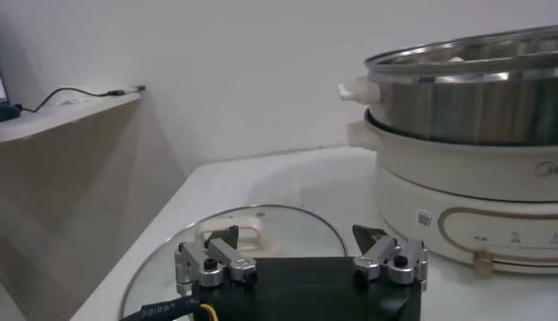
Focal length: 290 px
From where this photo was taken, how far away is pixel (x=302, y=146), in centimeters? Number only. 73.1
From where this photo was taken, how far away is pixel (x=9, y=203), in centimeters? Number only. 86.9
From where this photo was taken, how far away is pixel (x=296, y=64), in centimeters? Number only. 65.6
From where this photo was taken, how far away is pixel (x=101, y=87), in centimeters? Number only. 71.2
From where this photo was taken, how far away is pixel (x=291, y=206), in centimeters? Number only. 49.7
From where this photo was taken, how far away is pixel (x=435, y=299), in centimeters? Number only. 28.8
